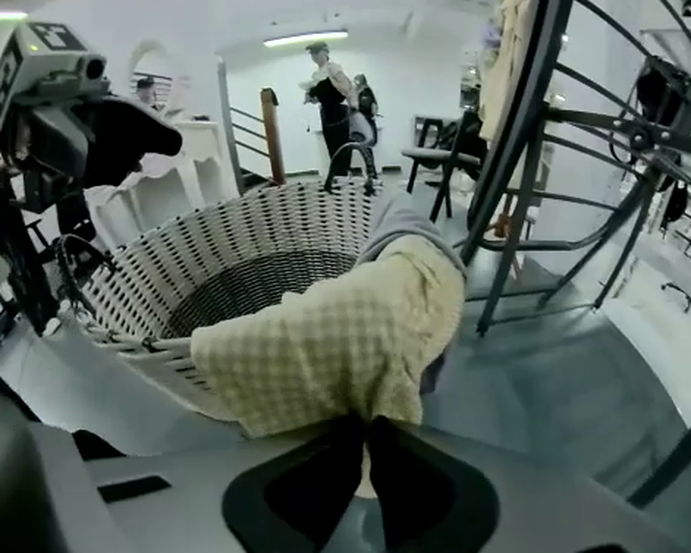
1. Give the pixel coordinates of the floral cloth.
not in view
